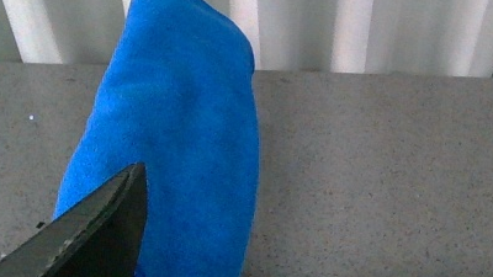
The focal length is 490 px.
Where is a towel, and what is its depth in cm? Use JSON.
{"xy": [170, 149], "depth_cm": 31.2}
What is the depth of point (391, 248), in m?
0.436
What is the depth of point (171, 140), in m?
0.317
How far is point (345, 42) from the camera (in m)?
0.673
